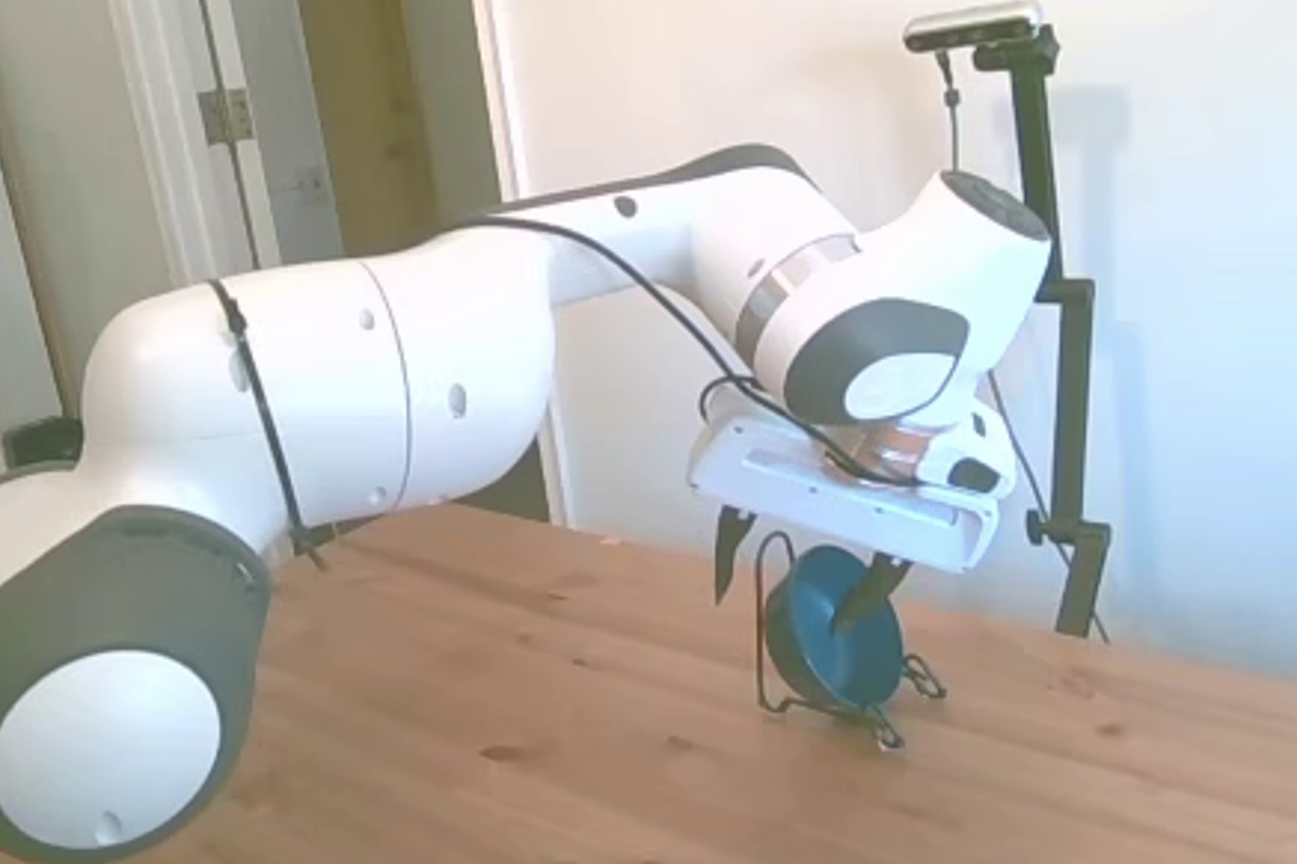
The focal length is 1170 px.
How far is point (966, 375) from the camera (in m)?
0.654
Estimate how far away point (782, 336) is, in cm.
58.8
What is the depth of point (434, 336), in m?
0.457
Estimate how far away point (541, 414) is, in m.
0.499
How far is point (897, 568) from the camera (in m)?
0.778
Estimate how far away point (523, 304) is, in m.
0.490
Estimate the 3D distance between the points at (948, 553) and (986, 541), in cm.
2.7
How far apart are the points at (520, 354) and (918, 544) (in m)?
0.383
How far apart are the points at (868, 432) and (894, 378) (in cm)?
9.3
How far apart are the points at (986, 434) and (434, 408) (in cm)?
39.8
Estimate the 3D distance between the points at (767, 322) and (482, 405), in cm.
18.9
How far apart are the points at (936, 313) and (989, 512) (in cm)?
18.5
